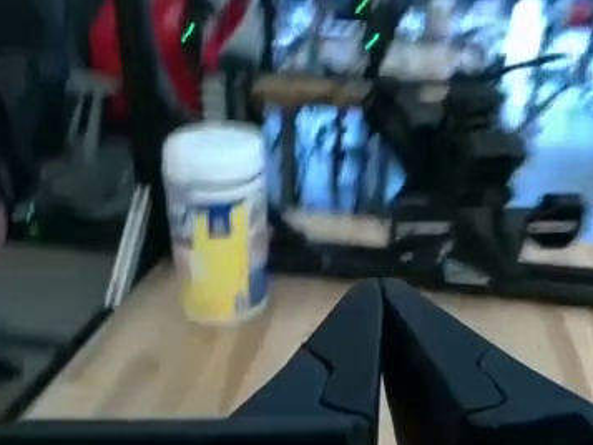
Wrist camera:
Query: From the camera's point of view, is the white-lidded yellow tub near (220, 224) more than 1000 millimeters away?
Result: no
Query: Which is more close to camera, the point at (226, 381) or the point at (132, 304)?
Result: point at (226, 381)
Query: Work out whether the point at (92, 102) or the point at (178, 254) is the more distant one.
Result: point at (92, 102)
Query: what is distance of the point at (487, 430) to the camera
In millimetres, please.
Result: 56
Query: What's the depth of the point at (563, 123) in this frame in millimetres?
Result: 3777
